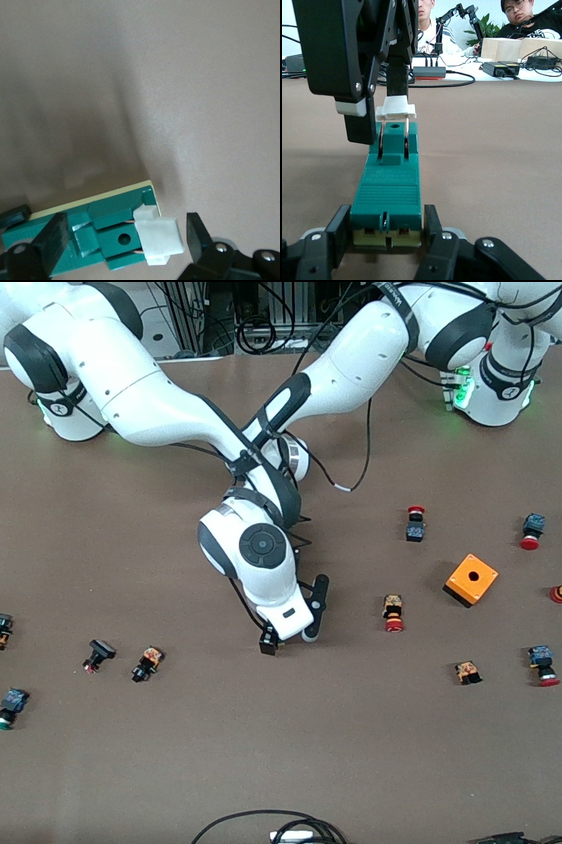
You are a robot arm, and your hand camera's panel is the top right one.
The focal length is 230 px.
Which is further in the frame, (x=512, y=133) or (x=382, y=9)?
(x=512, y=133)

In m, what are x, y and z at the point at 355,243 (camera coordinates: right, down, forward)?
(-0.042, 0.065, 0.138)

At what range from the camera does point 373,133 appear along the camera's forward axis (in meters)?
0.18

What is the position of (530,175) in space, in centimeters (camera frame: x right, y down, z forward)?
(10.3, 3.4, 22.1)

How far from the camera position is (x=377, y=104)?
1.352 ft

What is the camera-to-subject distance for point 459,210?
0.18 m

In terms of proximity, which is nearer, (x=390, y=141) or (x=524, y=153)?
(x=390, y=141)

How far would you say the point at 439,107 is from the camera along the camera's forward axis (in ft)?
1.33

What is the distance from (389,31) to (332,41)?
4.7cm

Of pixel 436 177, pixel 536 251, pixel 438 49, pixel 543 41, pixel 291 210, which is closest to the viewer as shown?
pixel 536 251

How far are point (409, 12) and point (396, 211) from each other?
166 mm

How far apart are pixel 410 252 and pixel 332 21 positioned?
140 mm

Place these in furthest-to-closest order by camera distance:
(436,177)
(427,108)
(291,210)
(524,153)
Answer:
1. (427,108)
2. (524,153)
3. (436,177)
4. (291,210)

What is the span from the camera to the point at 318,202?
17.8cm

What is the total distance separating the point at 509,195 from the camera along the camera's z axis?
19.4 cm

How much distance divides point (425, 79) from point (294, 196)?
525 millimetres

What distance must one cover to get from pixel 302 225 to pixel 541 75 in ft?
2.47

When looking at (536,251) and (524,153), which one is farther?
(524,153)

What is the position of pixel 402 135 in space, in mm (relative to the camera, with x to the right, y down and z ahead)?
(-17, -4, 188)

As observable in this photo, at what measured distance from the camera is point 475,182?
208mm

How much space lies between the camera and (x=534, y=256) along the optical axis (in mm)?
142

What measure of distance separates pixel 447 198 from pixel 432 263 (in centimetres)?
10.1

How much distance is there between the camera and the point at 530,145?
0.28 meters
